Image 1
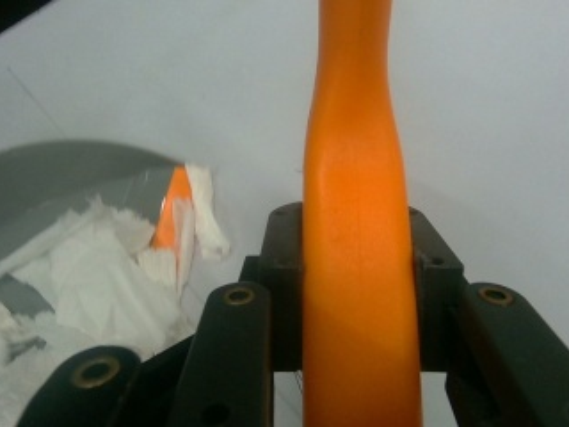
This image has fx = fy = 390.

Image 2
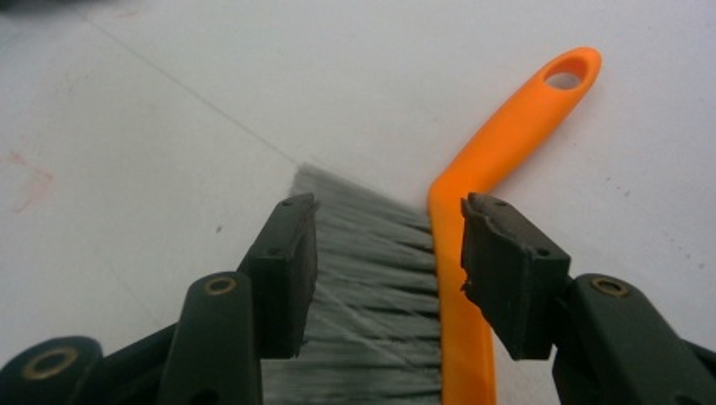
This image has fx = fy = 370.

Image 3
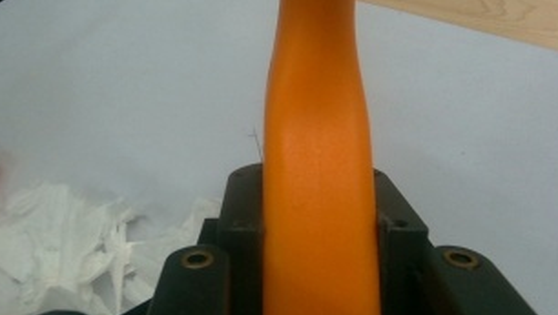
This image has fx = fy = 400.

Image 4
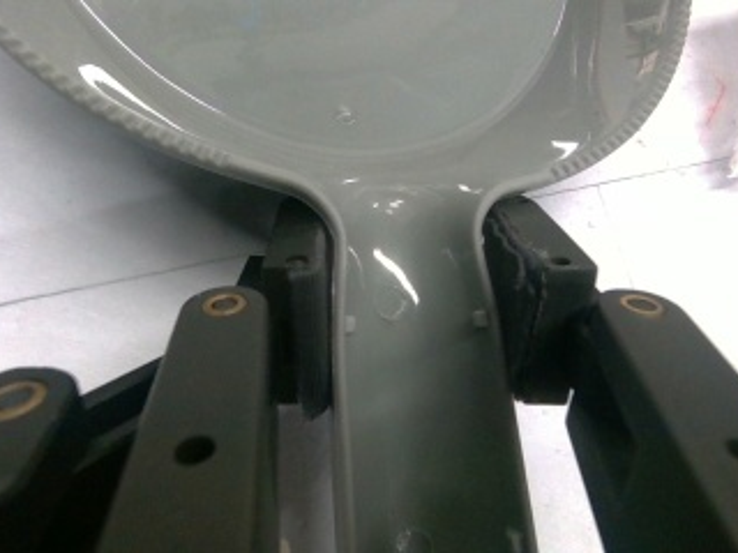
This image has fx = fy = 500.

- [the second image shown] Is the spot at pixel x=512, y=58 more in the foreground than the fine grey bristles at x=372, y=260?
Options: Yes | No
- No
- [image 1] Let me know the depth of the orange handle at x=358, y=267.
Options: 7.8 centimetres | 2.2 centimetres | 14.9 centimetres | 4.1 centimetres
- 7.8 centimetres
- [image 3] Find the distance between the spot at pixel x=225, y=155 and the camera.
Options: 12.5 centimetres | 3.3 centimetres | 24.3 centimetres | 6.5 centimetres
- 24.3 centimetres
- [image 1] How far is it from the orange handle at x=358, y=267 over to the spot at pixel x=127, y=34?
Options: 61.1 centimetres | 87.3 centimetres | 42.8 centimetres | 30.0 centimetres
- 30.0 centimetres
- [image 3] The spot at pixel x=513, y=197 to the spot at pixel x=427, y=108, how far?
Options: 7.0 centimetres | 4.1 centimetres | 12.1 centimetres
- 7.0 centimetres
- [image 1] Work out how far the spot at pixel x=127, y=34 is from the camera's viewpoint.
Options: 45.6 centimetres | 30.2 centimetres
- 30.2 centimetres
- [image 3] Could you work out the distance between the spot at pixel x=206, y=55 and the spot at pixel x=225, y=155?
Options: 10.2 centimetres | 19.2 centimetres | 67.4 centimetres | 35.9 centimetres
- 10.2 centimetres
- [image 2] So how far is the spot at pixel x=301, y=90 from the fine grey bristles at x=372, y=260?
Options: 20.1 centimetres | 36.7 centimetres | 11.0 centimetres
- 11.0 centimetres
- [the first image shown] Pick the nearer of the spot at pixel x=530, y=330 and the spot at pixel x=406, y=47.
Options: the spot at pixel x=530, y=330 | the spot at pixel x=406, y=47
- the spot at pixel x=530, y=330
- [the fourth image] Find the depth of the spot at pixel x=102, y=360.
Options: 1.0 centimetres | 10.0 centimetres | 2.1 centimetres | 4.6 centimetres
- 10.0 centimetres
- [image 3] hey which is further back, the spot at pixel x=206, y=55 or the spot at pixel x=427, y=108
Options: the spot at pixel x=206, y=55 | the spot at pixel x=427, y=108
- the spot at pixel x=206, y=55
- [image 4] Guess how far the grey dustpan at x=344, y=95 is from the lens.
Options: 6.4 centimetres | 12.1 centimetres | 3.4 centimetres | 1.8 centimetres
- 12.1 centimetres
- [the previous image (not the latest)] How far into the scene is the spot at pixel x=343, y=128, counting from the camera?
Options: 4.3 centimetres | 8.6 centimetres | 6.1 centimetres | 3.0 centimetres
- 8.6 centimetres
